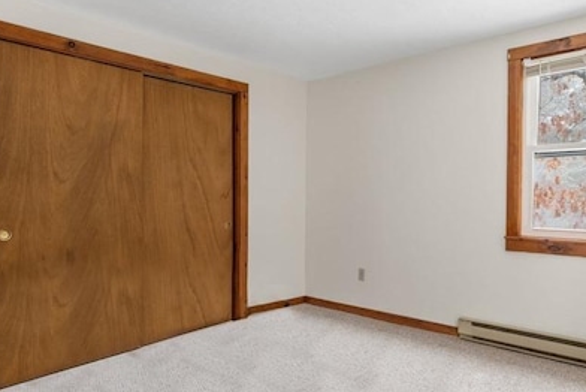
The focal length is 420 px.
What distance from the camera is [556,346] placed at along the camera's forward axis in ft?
8.84

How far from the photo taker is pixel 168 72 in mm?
3415

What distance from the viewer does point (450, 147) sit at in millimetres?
3373

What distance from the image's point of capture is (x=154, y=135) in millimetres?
3375

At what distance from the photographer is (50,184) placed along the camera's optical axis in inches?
111

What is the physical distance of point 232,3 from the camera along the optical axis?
275 centimetres

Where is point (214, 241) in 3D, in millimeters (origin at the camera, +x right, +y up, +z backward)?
(-673, -410, -3727)

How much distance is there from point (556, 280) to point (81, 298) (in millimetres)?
3271

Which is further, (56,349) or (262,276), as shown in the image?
(262,276)

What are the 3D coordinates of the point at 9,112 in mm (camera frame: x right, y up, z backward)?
(-1668, 481, -2675)

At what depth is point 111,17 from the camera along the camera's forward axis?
304cm

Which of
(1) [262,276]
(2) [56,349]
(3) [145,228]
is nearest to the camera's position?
(2) [56,349]

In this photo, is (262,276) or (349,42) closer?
(349,42)

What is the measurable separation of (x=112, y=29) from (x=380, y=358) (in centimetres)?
298

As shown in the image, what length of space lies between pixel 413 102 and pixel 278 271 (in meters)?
2.05

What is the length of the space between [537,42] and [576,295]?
1.79 meters

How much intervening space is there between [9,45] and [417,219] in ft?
10.1

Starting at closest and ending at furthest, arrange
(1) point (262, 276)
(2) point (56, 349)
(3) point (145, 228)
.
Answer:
(2) point (56, 349)
(3) point (145, 228)
(1) point (262, 276)

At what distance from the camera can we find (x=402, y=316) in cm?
361

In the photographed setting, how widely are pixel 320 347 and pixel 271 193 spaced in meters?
1.63

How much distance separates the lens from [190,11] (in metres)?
2.89

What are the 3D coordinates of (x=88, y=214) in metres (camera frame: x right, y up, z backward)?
(-1.38, -0.14, -2.98)

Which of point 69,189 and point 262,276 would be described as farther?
point 262,276
